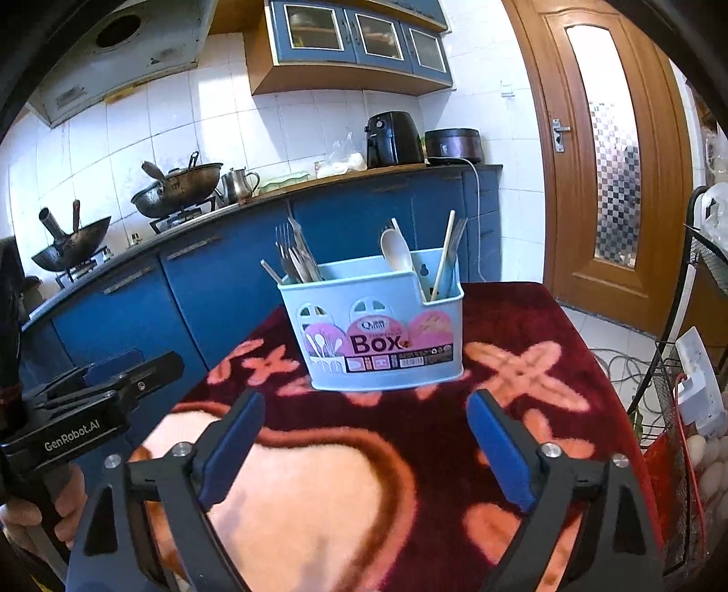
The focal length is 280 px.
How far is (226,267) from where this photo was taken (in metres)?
0.651

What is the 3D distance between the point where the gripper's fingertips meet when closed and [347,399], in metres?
0.189

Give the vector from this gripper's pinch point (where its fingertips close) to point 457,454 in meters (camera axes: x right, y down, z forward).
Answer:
(0.080, 0.085, 0.085)

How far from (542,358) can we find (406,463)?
219 millimetres

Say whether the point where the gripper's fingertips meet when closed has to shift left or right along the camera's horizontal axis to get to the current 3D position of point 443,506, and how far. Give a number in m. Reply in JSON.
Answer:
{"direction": "right", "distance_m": 0.060}

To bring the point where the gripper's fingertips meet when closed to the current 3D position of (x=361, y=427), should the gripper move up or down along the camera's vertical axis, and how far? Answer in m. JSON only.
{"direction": "down", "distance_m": 0.075}

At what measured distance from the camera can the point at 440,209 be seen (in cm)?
108.5

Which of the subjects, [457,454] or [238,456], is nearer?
[238,456]

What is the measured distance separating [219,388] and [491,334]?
398 millimetres

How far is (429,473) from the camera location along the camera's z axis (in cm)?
20.4

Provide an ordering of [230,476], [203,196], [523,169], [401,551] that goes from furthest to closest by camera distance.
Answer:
1. [523,169]
2. [203,196]
3. [401,551]
4. [230,476]

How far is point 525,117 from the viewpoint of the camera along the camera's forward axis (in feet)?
3.274

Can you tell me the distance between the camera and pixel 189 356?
644 millimetres

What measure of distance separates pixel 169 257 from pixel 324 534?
66.2 centimetres

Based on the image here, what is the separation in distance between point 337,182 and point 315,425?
0.696 meters

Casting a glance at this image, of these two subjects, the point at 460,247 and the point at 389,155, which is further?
the point at 460,247

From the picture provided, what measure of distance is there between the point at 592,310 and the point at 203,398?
5.666ft

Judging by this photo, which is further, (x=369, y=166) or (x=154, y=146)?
(x=369, y=166)

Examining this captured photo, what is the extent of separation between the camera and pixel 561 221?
114.3 centimetres

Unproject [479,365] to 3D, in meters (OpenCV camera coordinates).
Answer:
(0.141, 0.061, 0.318)

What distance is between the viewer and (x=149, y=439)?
26.5cm

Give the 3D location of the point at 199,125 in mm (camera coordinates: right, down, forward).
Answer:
(-692, -798, 808)

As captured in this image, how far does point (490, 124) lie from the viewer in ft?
3.862

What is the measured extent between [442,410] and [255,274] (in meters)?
0.617

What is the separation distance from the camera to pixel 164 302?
0.569 meters

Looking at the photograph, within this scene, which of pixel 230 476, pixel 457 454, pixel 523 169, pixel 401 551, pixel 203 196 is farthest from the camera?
pixel 523 169

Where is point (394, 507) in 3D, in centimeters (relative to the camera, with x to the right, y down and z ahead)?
(2.3, 15.1, 18.1)
